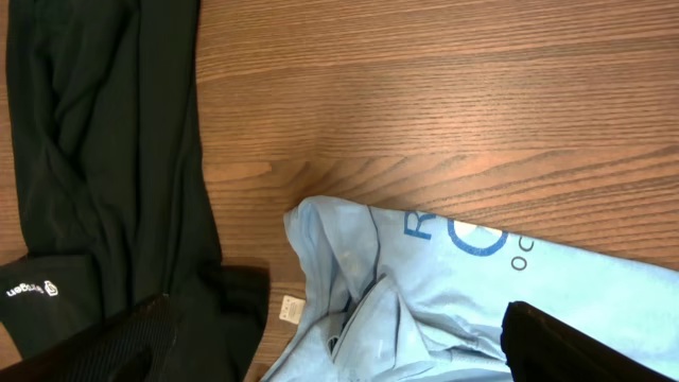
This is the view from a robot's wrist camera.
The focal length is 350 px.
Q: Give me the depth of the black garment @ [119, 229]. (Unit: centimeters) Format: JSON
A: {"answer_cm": 35.1}
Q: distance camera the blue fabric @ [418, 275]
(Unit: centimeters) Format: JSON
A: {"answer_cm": 33.2}
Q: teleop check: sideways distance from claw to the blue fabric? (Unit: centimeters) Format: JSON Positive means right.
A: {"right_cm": 7.5}
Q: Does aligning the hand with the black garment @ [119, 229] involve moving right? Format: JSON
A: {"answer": false}
